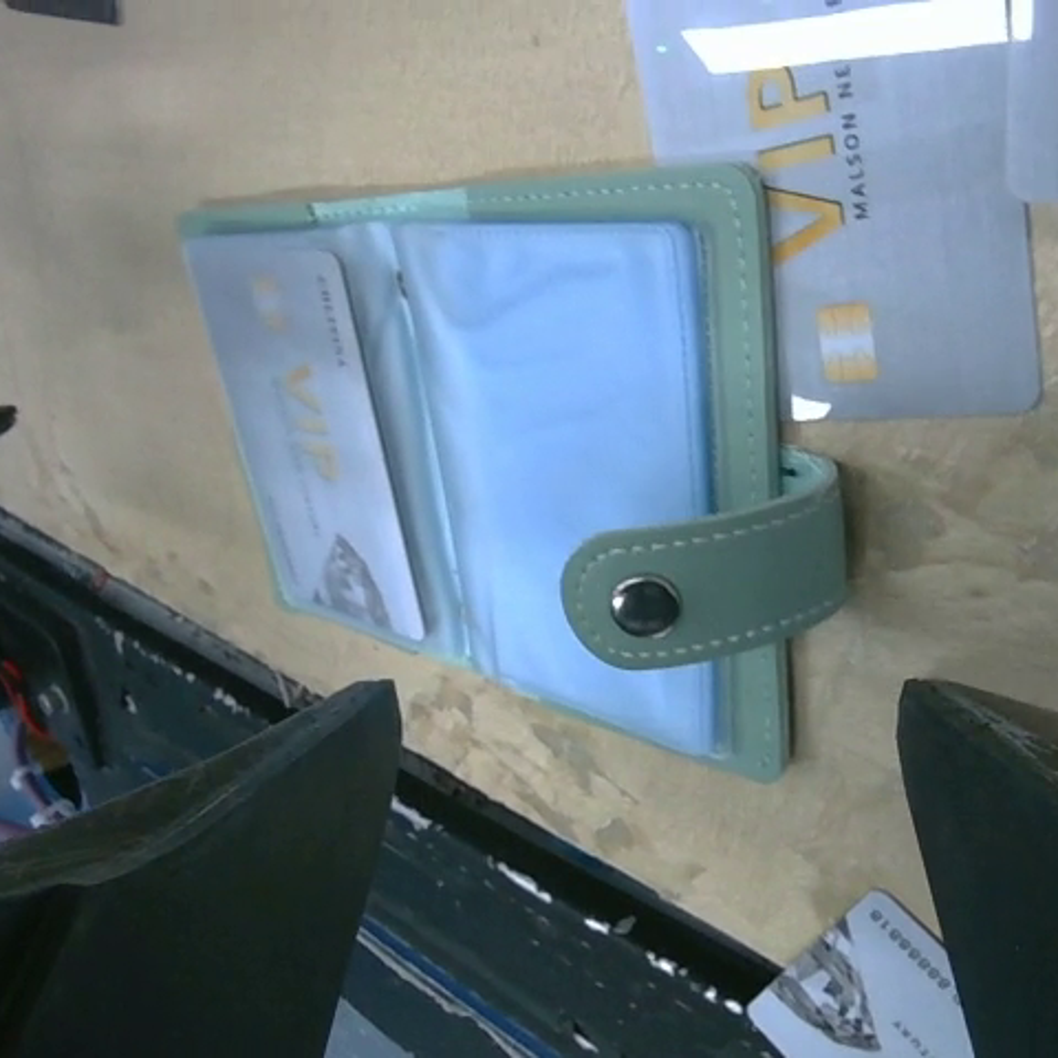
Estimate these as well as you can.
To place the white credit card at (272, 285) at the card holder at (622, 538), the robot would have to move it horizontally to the right in the image.
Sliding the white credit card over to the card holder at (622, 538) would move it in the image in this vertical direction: down.
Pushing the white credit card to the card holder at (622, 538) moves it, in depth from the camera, closer
